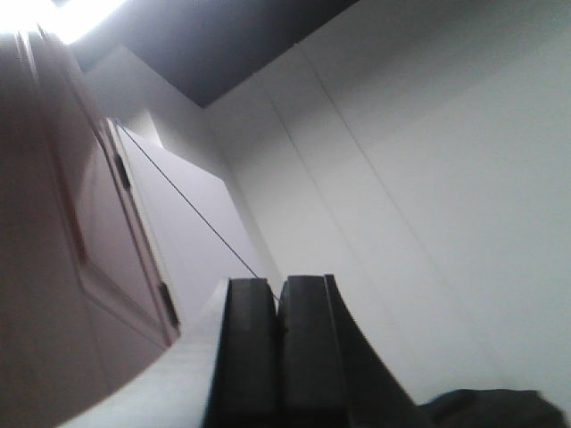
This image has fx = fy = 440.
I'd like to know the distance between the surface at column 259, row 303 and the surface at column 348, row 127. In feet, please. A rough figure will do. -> 8
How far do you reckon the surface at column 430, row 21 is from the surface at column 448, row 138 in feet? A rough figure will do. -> 2
